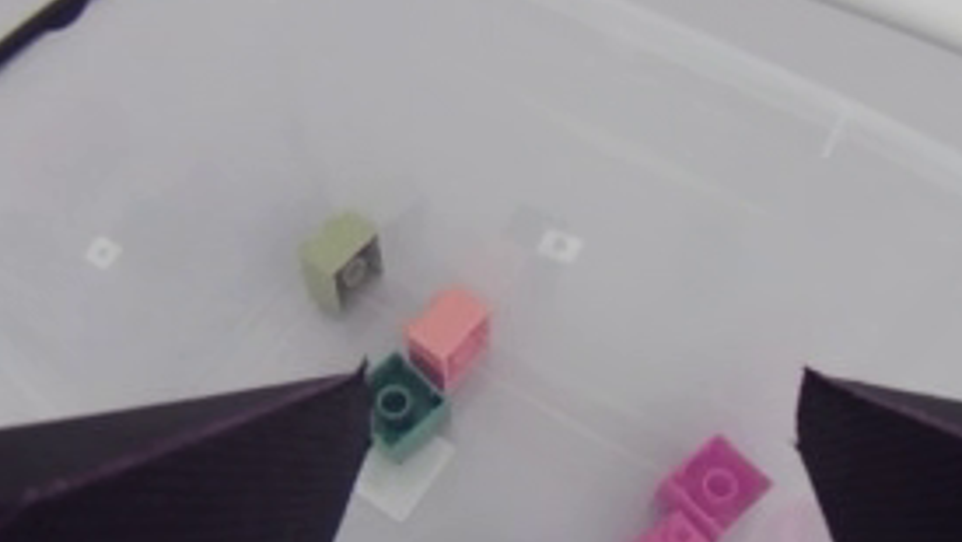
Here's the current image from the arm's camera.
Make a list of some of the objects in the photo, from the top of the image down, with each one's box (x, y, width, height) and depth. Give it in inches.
1. olive green toy brick: [301, 213, 80, 102], 12.7 in
2. dark teal toy brick: [367, 353, 81, 109], 11.4 in

